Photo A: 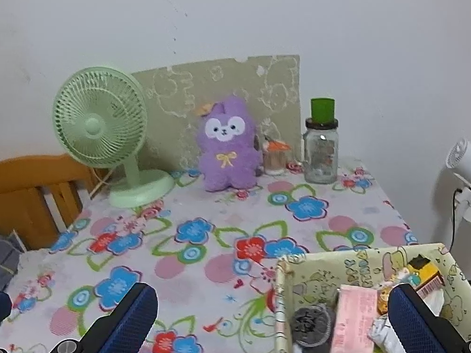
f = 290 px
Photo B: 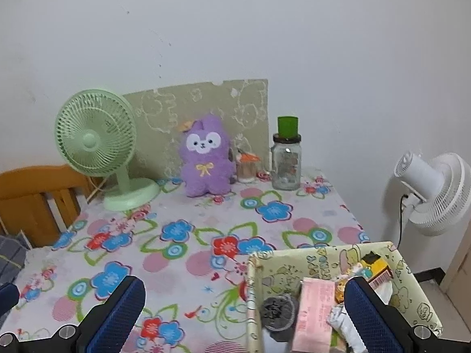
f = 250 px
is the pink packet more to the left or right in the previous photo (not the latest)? right
